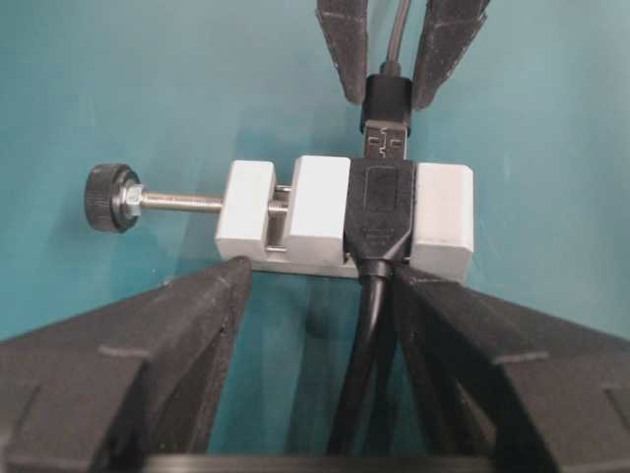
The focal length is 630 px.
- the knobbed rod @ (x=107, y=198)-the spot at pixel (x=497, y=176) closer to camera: The knobbed rod @ (x=107, y=198)
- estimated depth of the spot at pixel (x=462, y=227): 14.8 cm
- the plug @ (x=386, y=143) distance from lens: 16.2 cm
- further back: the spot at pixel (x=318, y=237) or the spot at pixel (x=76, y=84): The spot at pixel (x=76, y=84)
